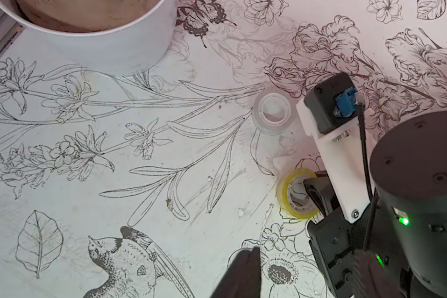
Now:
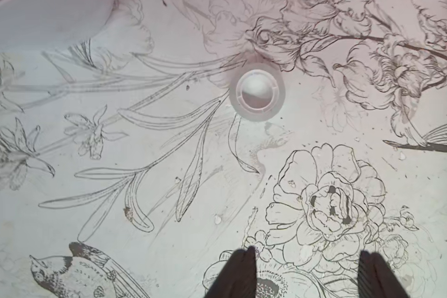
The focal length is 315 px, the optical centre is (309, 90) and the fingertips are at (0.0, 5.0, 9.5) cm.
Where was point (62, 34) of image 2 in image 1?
[134, 62]
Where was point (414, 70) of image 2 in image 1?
[393, 100]
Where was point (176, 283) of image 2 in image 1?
[205, 266]
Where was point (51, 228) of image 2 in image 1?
[107, 214]
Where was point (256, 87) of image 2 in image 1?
[272, 108]
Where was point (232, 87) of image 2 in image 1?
[254, 107]
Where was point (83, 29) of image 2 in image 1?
[147, 60]
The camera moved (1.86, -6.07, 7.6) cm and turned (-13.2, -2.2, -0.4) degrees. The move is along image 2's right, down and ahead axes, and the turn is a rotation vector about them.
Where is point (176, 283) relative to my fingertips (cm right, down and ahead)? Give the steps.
Same point in image 1: (205, 266)
Lens distortion: small
Corrected for the turn = (205, 266) rotated by (13.2, 2.2, 0.4) degrees = (226, 178)
Disparity in y = 178 - 283 = -105 px
Pixels from centre = 178 - 90 = 88 px
Depth = (focal length × move down - pixels from centre × move ahead) / disparity = (315 × (-6.07) - 88 × 7.6) / (-105) = (-1912.05 - 668.8) / (-105) = -2580.85 / (-105) = 24.6 cm
Right of the camera ≈ -10.4 cm
Down from the camera ≈ 14.2 cm
Offset = (right, down, depth) - fingertips = (-10.4, 14.2, 24.6) - (0.0, 5.0, 9.5) = (-10.4, 9.2, 15.1) cm
If I closed now, would that point be between the fingertips? no
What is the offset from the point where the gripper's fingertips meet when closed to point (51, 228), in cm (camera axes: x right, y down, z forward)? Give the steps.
Same point in image 1: (107, 214)
Lens distortion: small
Corrected for the turn = (107, 214) rotated by (13.2, 2.2, 0.4) degrees = (134, 133)
Disparity in y = 133 - 228 = -95 px
Pixels from centre = 133 - 90 = 43 px
Depth = (focal length × move down - pixels from centre × move ahead) / disparity = (315 × (-6.07) - 43 × 7.6) / (-95) = (-1912.05 - 326.8) / (-95) = -2238.85 / (-95) = 23.6 cm
Right of the camera ≈ -19.4 cm
Down from the camera ≈ 9.7 cm
Offset = (right, down, depth) - fingertips = (-19.4, 9.7, 23.6) - (0.0, 5.0, 9.5) = (-19.4, 4.7, 14.1) cm
If I closed now, would that point be between the fingertips? no
